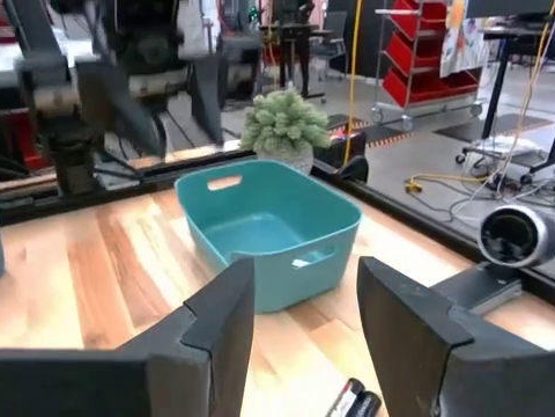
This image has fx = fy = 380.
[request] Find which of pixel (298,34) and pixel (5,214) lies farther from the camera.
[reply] pixel (298,34)
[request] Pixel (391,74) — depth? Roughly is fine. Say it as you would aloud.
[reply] one hundred fifty-four inches
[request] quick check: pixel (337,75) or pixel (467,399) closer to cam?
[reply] pixel (467,399)
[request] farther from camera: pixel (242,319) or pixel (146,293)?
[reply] pixel (146,293)
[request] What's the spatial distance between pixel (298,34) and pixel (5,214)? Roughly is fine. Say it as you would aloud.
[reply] one hundred eighty-four inches
